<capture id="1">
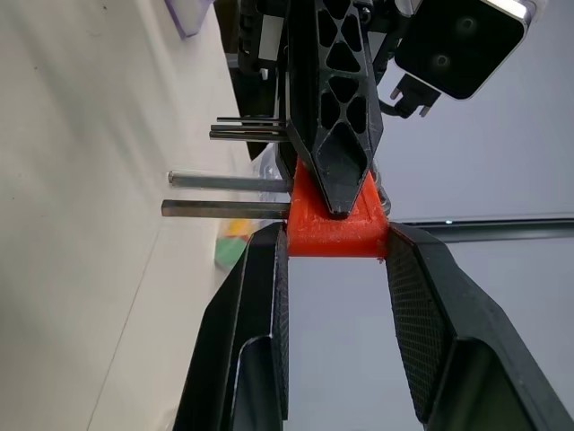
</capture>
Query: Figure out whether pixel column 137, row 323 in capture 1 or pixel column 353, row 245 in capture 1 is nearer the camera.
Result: Pixel column 353, row 245 in capture 1
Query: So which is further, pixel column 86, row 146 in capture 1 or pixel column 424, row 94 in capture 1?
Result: Pixel column 86, row 146 in capture 1
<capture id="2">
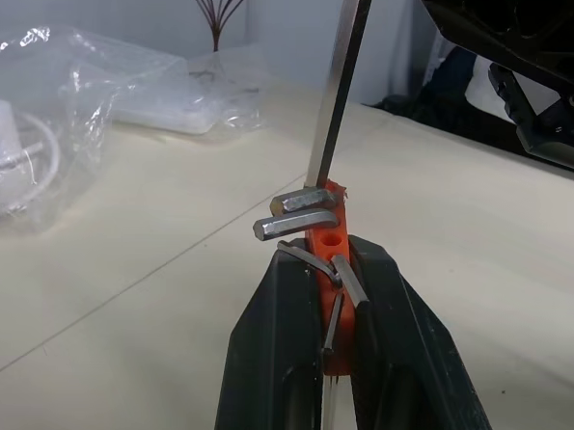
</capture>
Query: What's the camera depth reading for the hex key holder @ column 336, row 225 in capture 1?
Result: 9.4 centimetres
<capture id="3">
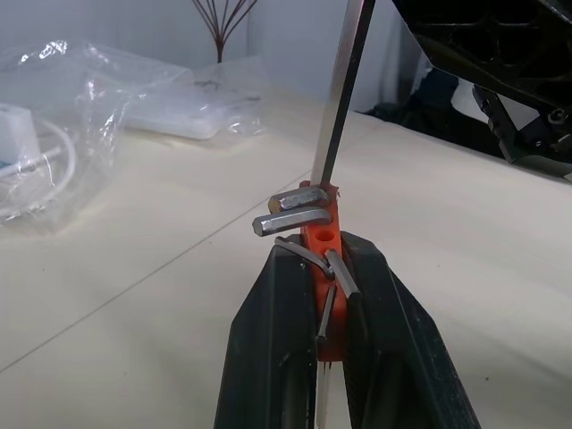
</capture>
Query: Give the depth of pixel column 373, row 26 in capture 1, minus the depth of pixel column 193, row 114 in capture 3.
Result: -34.0 centimetres
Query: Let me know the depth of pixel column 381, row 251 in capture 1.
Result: 9.2 centimetres
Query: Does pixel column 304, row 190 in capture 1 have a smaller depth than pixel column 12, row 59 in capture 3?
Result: Yep
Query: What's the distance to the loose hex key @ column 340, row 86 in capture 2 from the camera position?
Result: 7.9 centimetres
